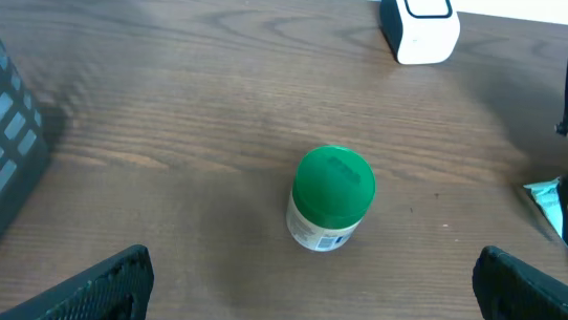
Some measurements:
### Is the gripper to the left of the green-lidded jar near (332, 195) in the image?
Yes.

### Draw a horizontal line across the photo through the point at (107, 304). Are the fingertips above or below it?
Above.

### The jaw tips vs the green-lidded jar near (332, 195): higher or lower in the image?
Lower.

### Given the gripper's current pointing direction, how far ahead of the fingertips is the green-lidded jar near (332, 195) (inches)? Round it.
Roughly 6 inches.

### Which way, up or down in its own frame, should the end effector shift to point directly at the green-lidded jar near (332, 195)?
Down.

